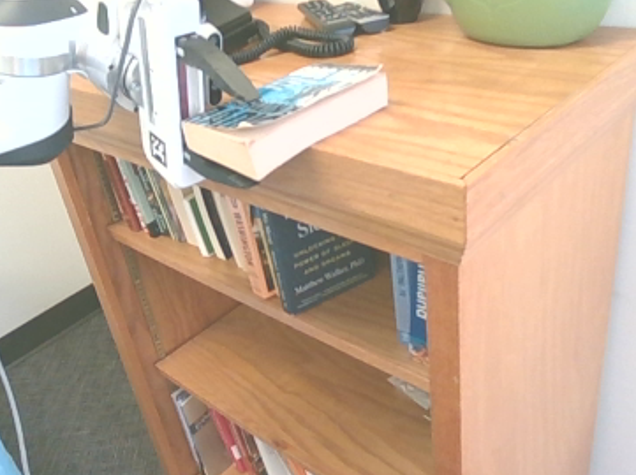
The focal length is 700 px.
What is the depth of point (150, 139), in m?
0.720
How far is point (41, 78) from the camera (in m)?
0.684
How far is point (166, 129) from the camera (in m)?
0.679
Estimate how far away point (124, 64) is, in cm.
67.6
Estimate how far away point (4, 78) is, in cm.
67.3
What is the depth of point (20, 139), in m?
0.706
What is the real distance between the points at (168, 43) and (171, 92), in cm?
4.7
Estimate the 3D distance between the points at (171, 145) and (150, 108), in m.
0.046
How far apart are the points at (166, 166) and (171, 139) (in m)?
0.043
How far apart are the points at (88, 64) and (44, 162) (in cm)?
11.7
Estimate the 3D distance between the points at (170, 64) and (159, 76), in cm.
2.6
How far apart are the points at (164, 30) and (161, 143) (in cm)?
12.9
